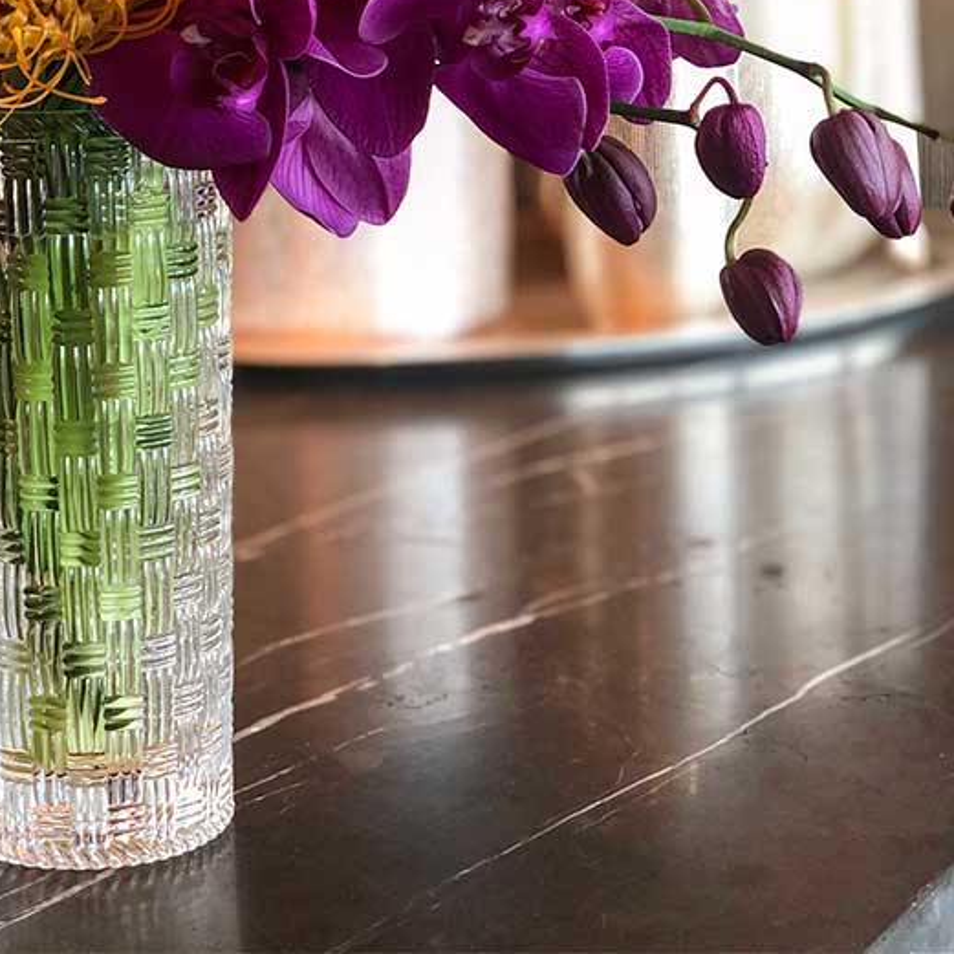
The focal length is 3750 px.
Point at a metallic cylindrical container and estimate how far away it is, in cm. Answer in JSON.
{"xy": [799, 10], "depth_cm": 174.4}
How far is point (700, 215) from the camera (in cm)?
172.7
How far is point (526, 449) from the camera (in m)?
1.627
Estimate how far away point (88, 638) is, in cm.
117.0
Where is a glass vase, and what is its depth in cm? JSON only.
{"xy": [77, 484], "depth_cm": 116.0}
